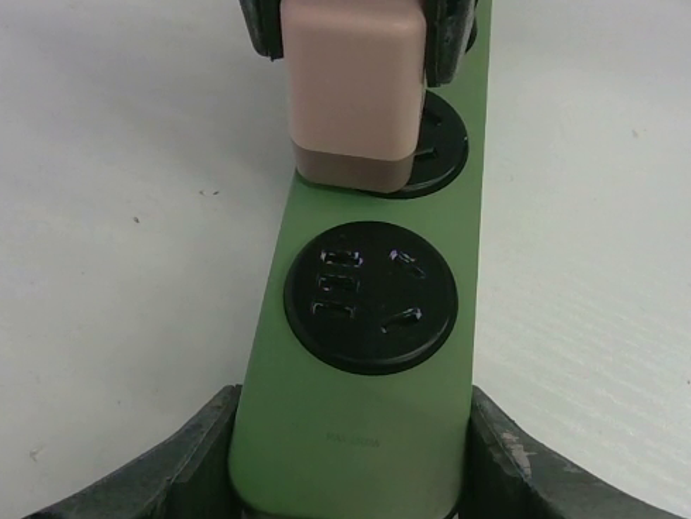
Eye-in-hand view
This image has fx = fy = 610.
<question>How far away does the green power strip at (346, 456) sit from the point where this was shot? [centimetres]</question>
<answer>11.3 centimeters</answer>
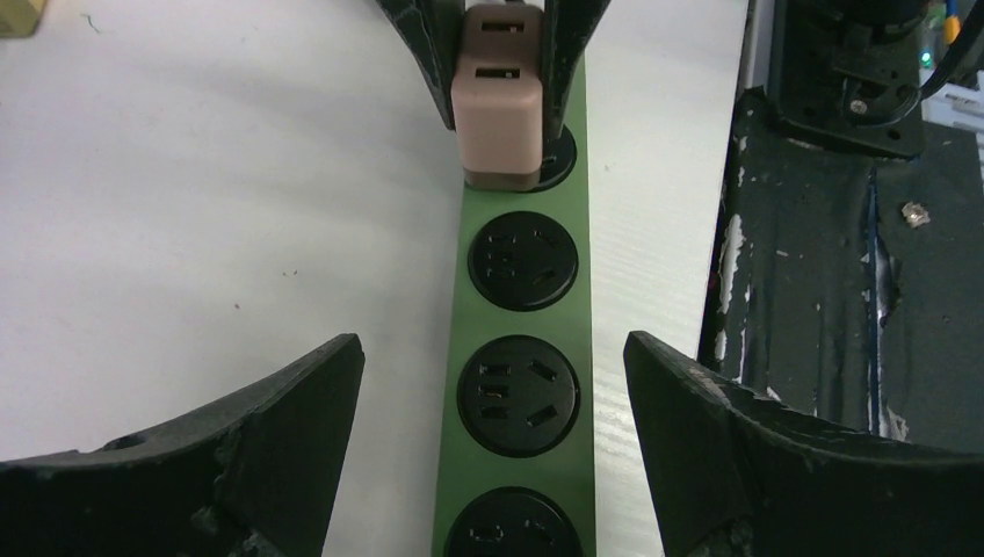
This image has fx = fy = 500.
<question>How far away does the unheld green strip at (476, 470) sit from the point where this was shot? [centimetres]</question>
<answer>14.2 centimeters</answer>
